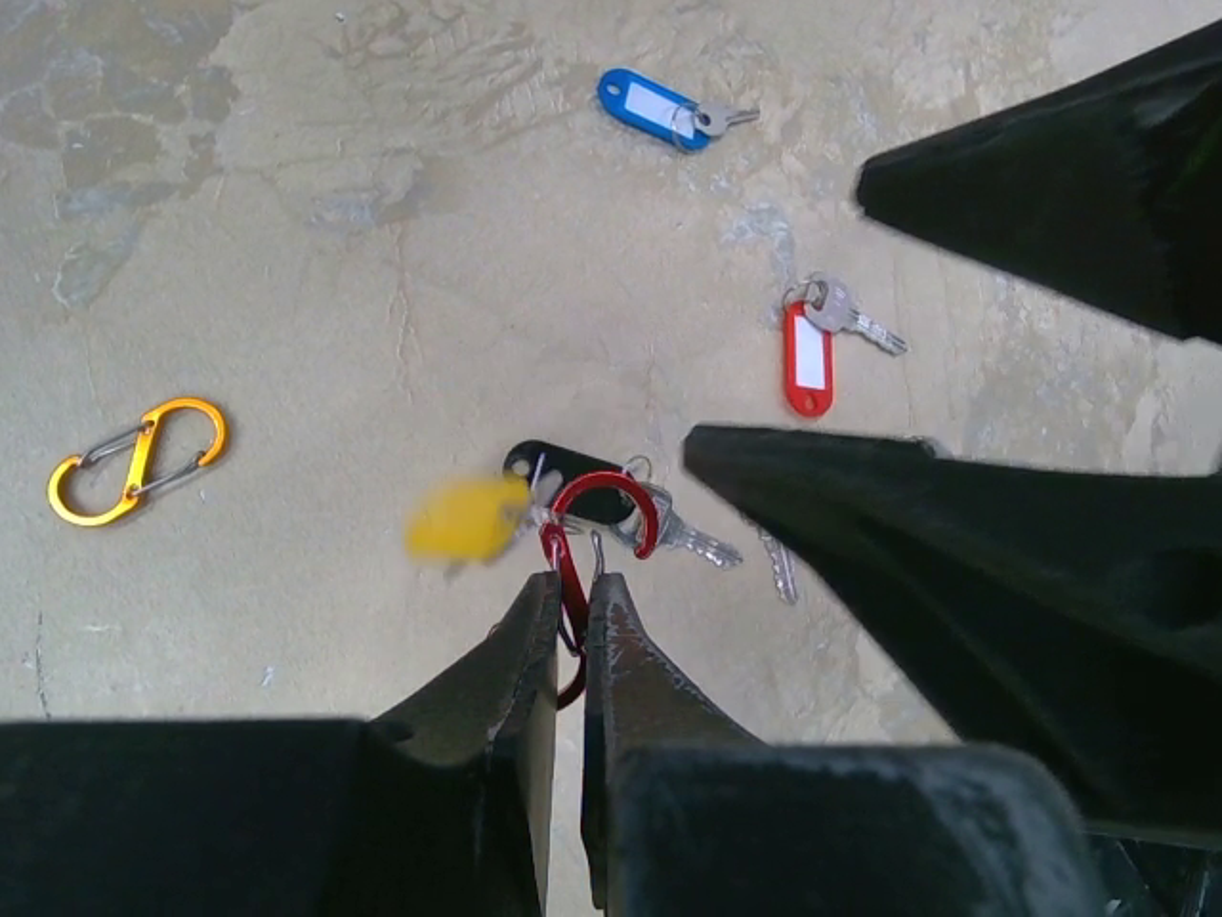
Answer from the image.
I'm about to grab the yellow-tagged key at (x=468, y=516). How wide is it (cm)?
3.6 centimetres
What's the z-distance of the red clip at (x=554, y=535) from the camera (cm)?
15.0 centimetres
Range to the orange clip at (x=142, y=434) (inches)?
8.7 inches
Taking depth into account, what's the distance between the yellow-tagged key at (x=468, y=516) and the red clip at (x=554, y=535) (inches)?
4.3 inches
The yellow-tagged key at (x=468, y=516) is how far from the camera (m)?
0.253 metres
